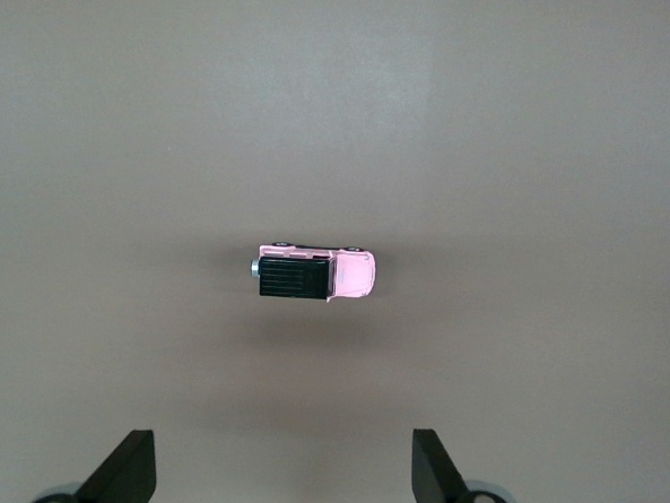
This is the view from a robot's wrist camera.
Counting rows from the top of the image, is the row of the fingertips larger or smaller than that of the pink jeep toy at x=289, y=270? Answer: Larger.
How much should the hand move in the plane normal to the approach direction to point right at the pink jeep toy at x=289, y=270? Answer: 1.1cm to the left, then 4.2cm up.
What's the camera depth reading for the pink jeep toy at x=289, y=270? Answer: 42.0cm.
